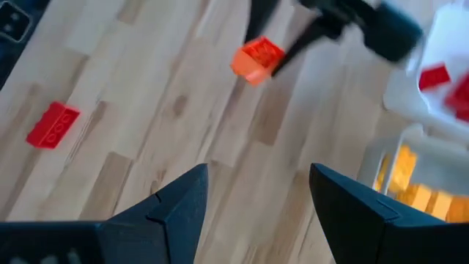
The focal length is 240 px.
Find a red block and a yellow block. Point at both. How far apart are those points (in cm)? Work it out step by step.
Red block: pixel (47, 133), depth ≈ 31.0 cm
Yellow block: pixel (414, 196), depth ≈ 32.4 cm
Difference across the image ≈ 50.2 cm
Depth difference = 32.4 - 31.0 = 1.4 cm
Straight-line distance = sqrt(difference across the image^2 + depth difference^2) = sqrt(50.2^2 + 1.4^2) = 50.2 cm
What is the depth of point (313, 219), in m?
0.347
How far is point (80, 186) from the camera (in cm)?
33.2
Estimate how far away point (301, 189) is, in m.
0.351
